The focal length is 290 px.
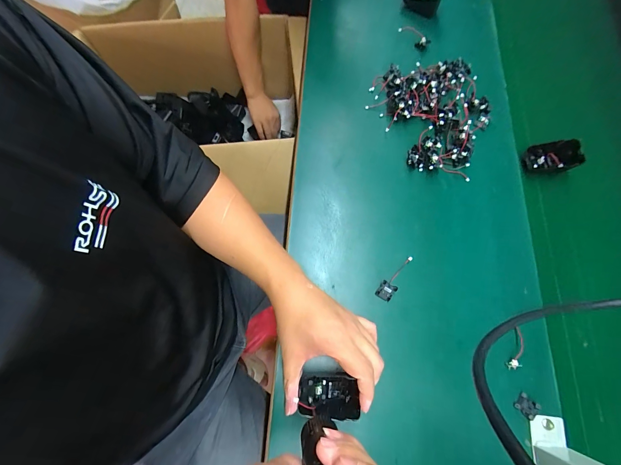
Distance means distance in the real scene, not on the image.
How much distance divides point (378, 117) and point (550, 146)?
256 mm

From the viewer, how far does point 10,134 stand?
17.8 centimetres

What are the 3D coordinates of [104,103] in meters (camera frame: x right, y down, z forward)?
(-0.181, -0.114, 0.254)

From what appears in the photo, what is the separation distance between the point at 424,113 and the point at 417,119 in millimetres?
13

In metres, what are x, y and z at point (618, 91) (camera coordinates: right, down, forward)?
(1.241, -0.569, 1.167)

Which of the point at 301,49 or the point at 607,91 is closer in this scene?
the point at 301,49

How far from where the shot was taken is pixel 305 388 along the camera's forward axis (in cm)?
32.9

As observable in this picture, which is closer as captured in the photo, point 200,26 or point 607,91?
point 200,26

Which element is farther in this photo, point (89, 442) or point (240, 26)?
point (240, 26)

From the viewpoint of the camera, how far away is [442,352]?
367 millimetres

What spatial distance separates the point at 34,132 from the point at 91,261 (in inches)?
3.75

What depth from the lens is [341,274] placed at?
396 mm

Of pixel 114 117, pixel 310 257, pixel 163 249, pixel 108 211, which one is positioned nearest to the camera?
pixel 108 211

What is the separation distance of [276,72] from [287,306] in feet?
2.313

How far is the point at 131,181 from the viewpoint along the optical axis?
288 mm

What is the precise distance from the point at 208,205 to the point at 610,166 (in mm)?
1645

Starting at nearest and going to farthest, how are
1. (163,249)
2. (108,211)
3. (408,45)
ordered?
1. (108,211)
2. (163,249)
3. (408,45)

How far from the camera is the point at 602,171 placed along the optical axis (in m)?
1.202

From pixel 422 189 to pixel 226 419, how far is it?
47.5 cm

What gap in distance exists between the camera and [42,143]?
197mm

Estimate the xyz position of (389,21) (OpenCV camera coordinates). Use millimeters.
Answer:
(137, -367, 504)

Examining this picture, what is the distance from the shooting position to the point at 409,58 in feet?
1.729

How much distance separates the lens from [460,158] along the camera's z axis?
433mm
